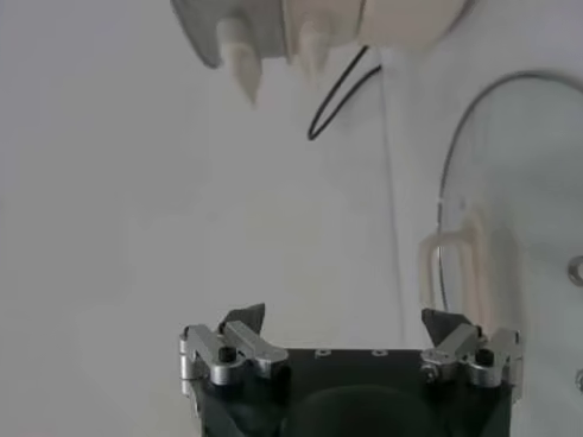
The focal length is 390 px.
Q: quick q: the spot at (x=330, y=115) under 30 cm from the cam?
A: No
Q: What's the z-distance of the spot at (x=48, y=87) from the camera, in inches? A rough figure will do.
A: 24
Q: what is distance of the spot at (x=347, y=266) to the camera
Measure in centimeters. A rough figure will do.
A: 62
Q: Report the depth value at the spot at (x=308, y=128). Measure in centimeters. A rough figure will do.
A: 62
